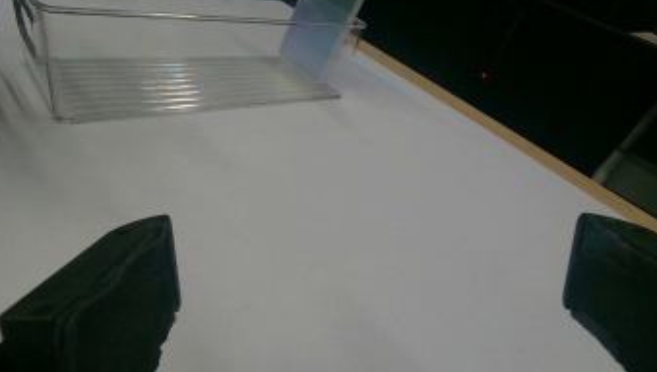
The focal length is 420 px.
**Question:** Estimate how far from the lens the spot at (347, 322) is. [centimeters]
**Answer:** 20.8

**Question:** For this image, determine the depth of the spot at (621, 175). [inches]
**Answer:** 59.5

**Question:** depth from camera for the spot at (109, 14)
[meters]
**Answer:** 0.259

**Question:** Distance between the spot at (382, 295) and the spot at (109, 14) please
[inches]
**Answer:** 9.2

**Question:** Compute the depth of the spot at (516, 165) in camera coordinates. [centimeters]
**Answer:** 41.3

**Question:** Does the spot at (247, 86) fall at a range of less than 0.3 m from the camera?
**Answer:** No.

